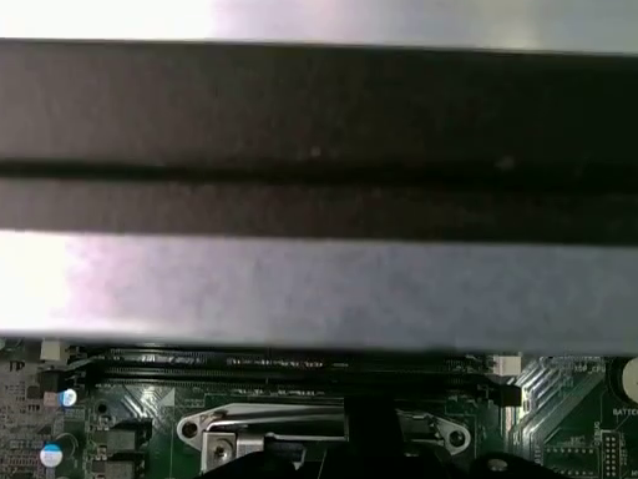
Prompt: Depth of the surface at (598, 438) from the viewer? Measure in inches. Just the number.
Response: 7

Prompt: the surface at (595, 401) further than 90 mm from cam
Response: yep

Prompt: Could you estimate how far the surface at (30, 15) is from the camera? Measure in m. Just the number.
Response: 0.21

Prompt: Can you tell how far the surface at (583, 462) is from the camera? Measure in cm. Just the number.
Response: 17

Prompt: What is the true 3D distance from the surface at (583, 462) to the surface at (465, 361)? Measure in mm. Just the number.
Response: 56

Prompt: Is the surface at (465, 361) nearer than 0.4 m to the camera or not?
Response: yep

